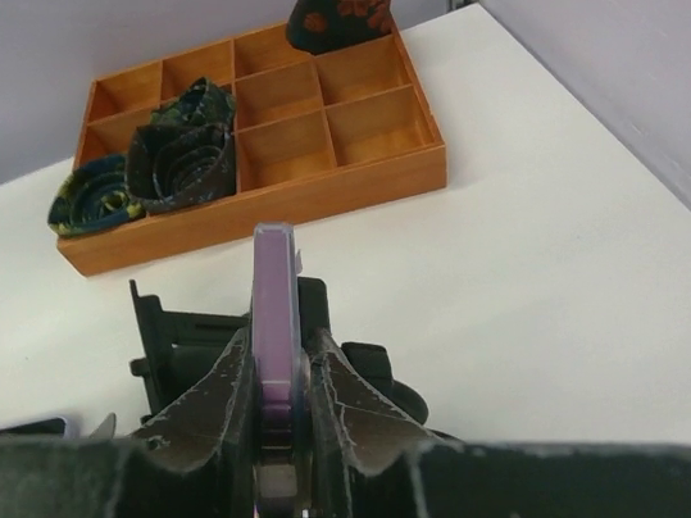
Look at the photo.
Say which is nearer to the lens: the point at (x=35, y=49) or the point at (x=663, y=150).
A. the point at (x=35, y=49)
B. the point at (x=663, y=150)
B
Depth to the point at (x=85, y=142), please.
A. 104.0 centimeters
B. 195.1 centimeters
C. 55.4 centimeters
C
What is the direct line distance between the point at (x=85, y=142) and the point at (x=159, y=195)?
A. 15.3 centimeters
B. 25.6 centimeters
A
